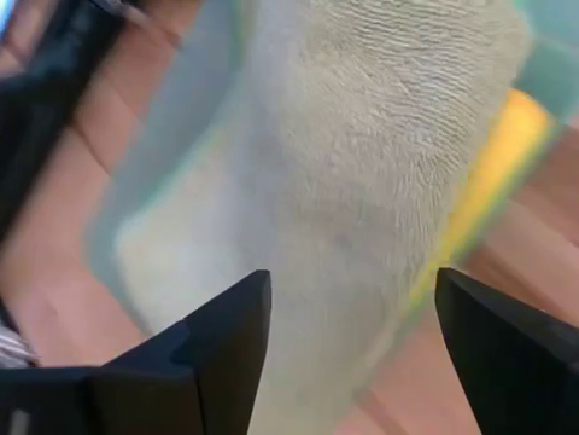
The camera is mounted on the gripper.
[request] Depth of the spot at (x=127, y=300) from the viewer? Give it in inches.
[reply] 12.5in, roughly.
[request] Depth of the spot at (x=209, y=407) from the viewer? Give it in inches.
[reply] 2.5in, roughly.
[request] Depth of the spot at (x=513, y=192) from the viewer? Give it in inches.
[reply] 7.4in, roughly.
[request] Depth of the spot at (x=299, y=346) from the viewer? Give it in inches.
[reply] 9.4in, roughly.
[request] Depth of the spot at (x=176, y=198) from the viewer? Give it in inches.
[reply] 11.4in, roughly.
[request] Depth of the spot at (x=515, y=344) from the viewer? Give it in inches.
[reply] 2.6in, roughly.
